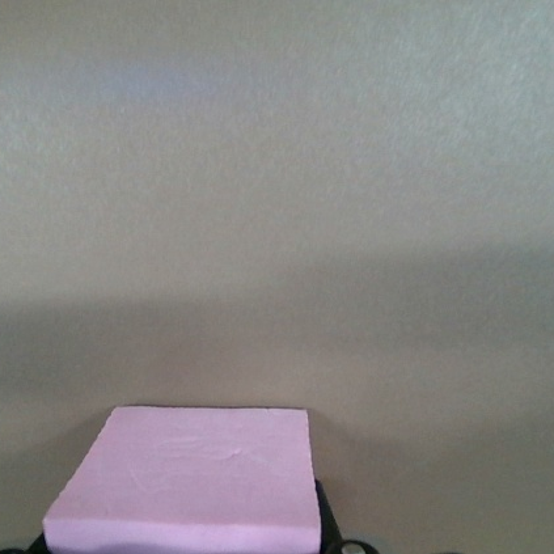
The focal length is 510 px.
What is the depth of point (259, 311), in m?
0.163
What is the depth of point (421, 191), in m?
0.152
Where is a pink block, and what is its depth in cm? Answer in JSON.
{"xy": [184, 524], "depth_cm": 10.9}
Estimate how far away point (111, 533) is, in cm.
11.0
